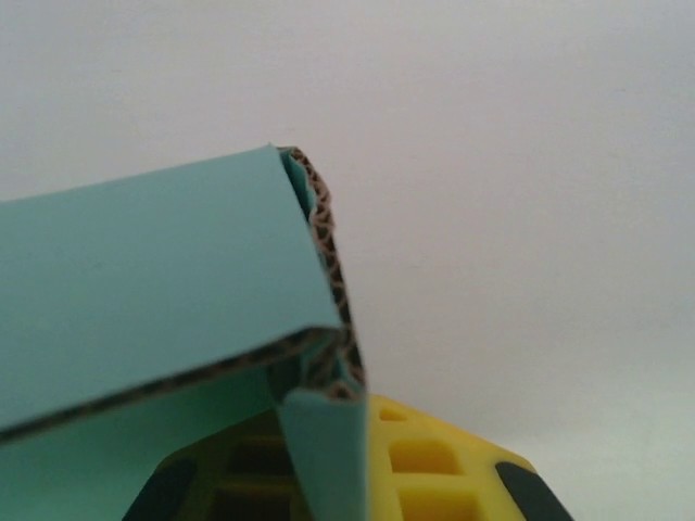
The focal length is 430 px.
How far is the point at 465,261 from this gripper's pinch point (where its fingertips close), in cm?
6.1

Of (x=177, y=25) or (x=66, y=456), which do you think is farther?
(x=177, y=25)

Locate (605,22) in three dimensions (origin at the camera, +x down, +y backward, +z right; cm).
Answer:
(-8.2, -14.5, 8.8)

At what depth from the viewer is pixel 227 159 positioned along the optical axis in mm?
134

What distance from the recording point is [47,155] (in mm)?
132

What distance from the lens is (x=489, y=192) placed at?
0.13 m

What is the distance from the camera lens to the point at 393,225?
5.17 inches

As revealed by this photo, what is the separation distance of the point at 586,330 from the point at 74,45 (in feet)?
0.61

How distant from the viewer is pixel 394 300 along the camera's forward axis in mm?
128

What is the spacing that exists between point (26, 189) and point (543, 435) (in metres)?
0.17

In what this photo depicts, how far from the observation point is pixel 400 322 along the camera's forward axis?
127 mm

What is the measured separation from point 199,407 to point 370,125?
3.90 inches

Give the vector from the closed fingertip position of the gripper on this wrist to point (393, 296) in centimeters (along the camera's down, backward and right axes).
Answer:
(-2.5, -3.4, 1.2)

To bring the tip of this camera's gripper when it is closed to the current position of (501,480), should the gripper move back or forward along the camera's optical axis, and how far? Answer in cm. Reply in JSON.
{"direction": "back", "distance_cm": 3.4}

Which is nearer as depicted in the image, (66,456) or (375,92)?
(66,456)

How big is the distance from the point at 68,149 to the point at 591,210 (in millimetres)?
167

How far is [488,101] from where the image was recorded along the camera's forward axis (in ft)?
0.46

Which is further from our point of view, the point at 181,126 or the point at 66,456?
the point at 181,126

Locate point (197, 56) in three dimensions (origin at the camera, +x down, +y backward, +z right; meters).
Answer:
(-0.067, -0.139, -0.050)

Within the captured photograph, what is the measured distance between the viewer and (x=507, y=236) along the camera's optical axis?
13.2cm

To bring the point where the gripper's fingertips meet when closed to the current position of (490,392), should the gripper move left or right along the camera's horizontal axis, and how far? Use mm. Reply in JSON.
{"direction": "right", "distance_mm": 40}

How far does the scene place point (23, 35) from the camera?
139 millimetres

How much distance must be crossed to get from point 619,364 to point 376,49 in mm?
126

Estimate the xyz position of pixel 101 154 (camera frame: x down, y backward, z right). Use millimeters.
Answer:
(-33, -133, -78)

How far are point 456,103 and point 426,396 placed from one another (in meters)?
0.09
